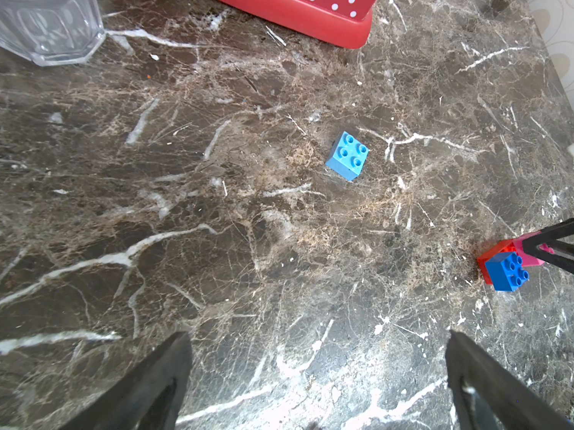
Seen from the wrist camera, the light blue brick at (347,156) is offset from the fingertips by 2.8 centimetres right.
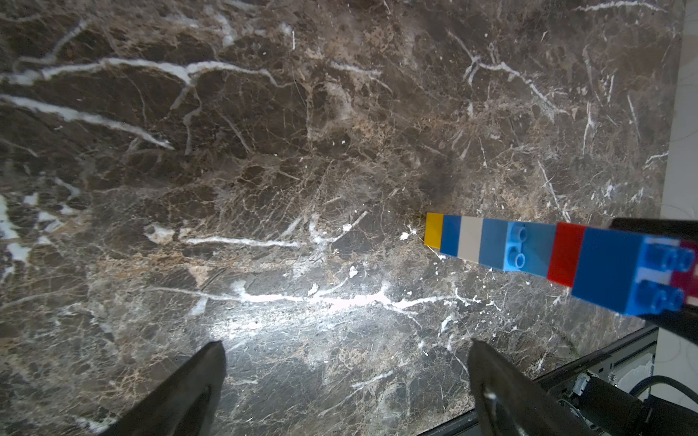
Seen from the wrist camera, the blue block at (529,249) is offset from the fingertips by 11.5 centimetres right.
